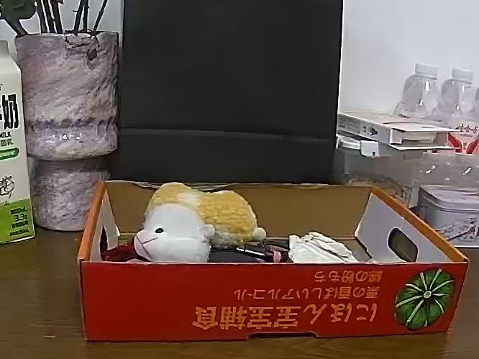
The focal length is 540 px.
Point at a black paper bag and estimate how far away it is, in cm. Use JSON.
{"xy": [229, 75], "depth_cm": 58.3}
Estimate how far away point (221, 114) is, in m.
0.60
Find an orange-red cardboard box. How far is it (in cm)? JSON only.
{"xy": [404, 283], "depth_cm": 41.1}
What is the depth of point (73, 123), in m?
0.59
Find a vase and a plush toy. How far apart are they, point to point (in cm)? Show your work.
Vase: pixel (68, 72), depth ~ 56.5 cm
Plush toy: pixel (232, 218), depth ~ 48.5 cm
Difference in the image plane ~ 23.8 cm
Depth difference = 56.5 - 48.5 = 8.0 cm
Total distance = sqrt(difference in the image plane**2 + depth difference**2) = sqrt(23.8**2 + 8.0**2) = 25.1 cm
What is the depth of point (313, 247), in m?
0.51
